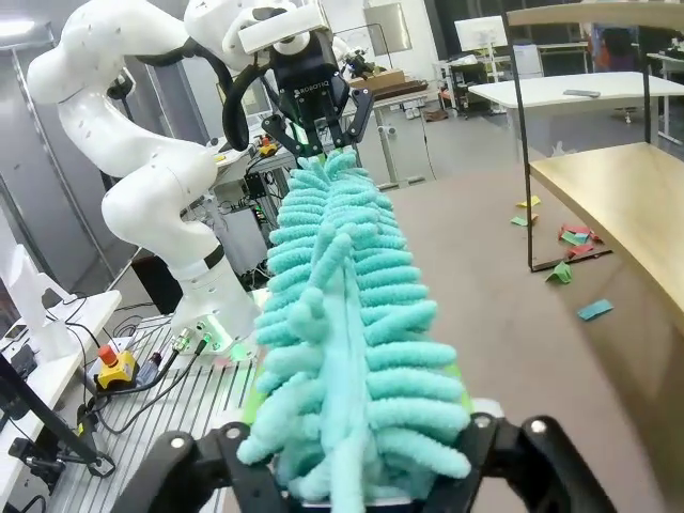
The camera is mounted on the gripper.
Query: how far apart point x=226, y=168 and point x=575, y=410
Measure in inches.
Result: About 90.7 inches.
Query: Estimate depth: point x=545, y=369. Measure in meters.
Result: About 0.362 meters.
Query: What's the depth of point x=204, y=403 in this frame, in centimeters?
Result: About 65.8 centimeters.
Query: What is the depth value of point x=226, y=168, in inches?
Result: About 89.2 inches.
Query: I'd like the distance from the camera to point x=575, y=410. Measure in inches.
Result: About 12.2 inches.
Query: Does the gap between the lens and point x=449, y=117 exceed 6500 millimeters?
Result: No.
